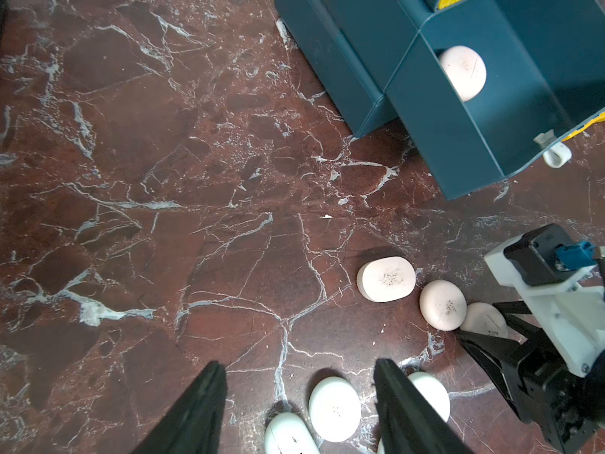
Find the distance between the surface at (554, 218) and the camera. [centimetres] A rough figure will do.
34 centimetres.
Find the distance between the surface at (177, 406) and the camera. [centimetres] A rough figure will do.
7 centimetres.
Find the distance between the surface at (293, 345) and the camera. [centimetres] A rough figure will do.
26 centimetres.
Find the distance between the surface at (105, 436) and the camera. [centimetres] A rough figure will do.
22 centimetres.
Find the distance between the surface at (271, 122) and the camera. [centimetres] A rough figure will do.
31 centimetres.
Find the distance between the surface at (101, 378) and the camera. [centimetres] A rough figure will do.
23 centimetres.
